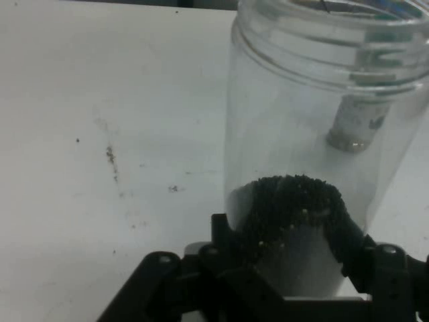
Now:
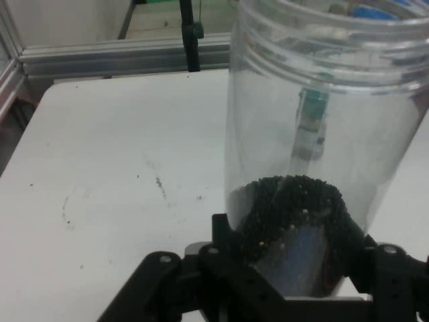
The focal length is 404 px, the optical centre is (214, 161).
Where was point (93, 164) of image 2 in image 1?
[8, 113]
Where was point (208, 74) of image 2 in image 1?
[204, 12]
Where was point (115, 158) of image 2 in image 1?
[46, 109]
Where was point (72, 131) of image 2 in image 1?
out of view
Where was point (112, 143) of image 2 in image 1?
[47, 85]
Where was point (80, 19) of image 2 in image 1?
out of view
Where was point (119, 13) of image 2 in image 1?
out of view
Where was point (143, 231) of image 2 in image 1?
[68, 237]
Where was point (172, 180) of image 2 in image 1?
[133, 154]
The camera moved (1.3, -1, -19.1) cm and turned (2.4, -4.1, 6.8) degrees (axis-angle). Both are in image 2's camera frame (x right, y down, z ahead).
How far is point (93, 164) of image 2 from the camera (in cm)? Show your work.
In image 1: (8, 113)
Lens distortion: small
With the camera's turn undone = (8, 113) rotated by (-2.4, 4.1, -6.8) degrees = (41, 153)
Shift in x = 41 - 93 = -52 px
Pixels from centre = 41 - 214 = -173 px
Depth = (focal length × move right - pixels from centre × move ahead) / shift = (404 × 1.3 - (-173) × (-19.1)) / (-52) = (525.2 - 3304.3) / (-52) = -2779.1 / (-52) = 53.4 cm
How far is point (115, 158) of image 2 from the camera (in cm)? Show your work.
In image 1: (46, 109)
Lens distortion: small
With the camera's turn undone = (46, 109) rotated by (-2.4, 4.1, -6.8) degrees = (76, 145)
Shift in x = 76 - 115 = -39 px
Pixels from centre = 76 - 214 = -138 px
Depth = (focal length × move right - pixels from centre × move ahead) / shift = (404 × 1.3 - (-138) × (-19.1)) / (-39) = (525.2 - 2635.8) / (-39) = -2110.6 / (-39) = 54.1 cm
